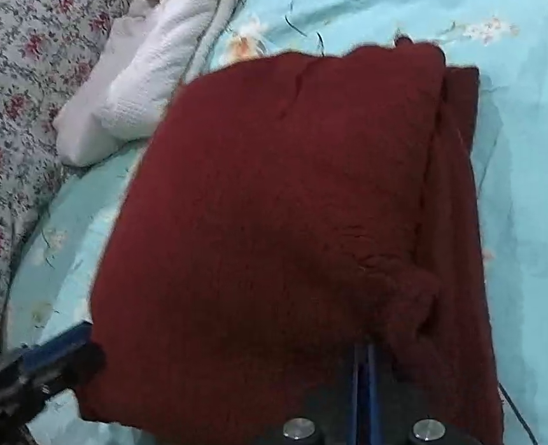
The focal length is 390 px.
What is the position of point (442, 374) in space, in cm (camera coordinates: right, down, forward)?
(4.9, 4.5, 10.2)

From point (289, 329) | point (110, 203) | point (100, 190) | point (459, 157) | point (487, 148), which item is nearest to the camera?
point (289, 329)

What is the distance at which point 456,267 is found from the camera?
124 millimetres

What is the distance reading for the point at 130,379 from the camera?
0.163 m

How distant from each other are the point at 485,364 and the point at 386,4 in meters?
0.334

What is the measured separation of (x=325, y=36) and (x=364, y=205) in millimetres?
284

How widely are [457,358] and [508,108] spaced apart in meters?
0.144

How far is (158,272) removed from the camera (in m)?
0.166

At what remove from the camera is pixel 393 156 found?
14.6 centimetres

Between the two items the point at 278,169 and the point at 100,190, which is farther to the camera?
the point at 100,190

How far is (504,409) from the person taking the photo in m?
0.106

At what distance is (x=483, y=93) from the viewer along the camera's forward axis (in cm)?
19.4

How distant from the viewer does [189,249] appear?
6.35 inches

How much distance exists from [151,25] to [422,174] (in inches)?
26.60

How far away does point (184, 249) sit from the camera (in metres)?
0.162

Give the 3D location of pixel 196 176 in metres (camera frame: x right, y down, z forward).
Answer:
(-0.038, -0.022, 0.186)

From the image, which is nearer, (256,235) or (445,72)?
(256,235)

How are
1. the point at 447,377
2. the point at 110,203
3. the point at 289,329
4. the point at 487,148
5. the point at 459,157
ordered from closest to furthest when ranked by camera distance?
the point at 447,377 → the point at 289,329 → the point at 459,157 → the point at 487,148 → the point at 110,203

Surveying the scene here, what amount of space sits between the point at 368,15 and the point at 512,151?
0.763 ft

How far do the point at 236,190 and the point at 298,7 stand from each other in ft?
1.175

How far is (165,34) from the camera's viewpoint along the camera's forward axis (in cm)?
54.5

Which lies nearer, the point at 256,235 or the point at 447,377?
the point at 447,377

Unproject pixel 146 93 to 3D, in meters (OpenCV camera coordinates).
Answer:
(-0.185, -0.178, 0.509)
